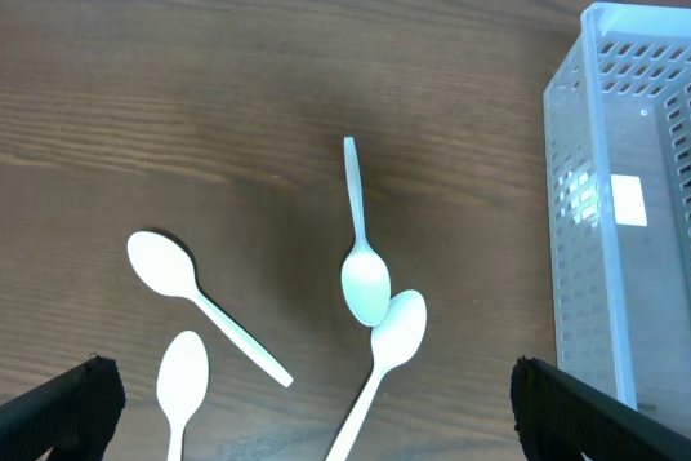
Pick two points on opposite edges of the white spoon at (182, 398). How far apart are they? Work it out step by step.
Actual size ≈ 3.4 cm
Edge pixels: (157, 393), (201, 402)
Size in the image = sqrt((201 - 157)^2 + (402 - 393)^2) = 45 px
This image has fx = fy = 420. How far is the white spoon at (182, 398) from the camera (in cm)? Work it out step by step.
Depth = focal length * actual size / size in the image = 420 * 3.4 / 45 = 31.7 cm
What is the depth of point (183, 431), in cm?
29.9
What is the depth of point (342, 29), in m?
0.417
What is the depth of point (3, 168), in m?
0.371
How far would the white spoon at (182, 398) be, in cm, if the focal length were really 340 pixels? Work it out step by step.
Depth = focal length * actual size / size in the image = 340 * 3.4 / 45 = 25.7 cm
